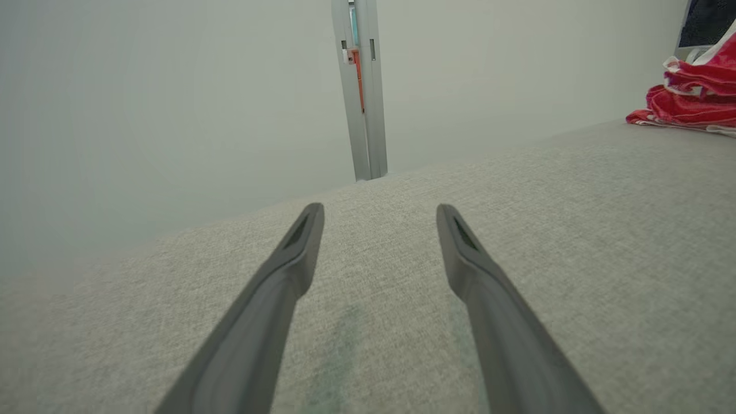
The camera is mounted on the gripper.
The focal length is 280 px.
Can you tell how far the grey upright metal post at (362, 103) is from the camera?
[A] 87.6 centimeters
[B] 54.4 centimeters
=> B
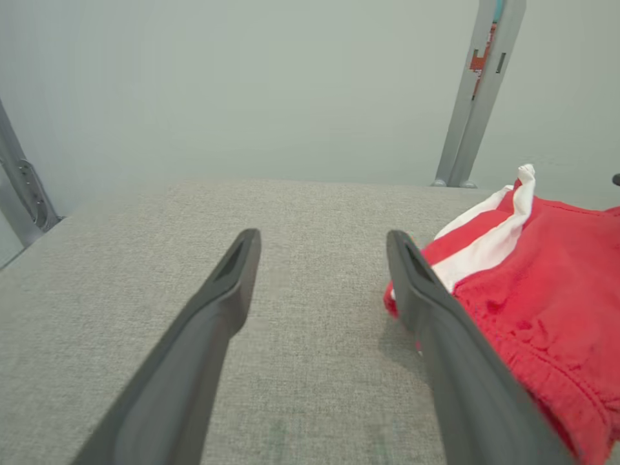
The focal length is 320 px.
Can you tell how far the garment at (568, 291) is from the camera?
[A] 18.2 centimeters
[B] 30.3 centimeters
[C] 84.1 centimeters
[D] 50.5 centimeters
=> A
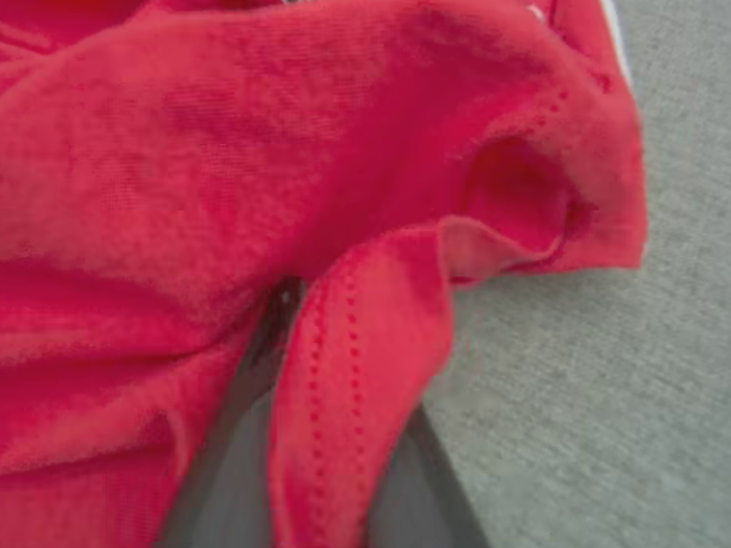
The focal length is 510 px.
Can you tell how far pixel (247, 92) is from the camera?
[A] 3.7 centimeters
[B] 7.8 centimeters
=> B
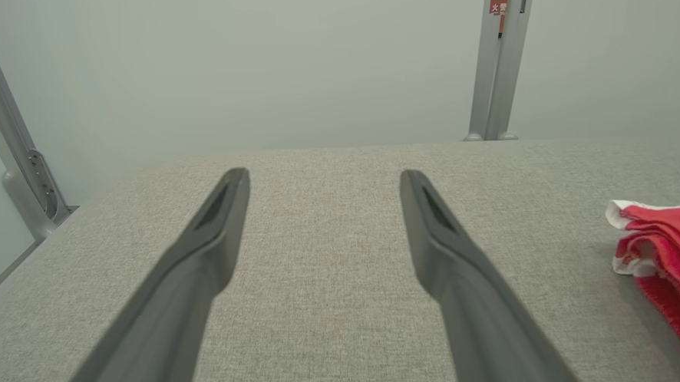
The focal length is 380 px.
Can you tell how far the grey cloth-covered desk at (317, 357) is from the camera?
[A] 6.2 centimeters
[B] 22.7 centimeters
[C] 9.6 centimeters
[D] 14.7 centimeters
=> B
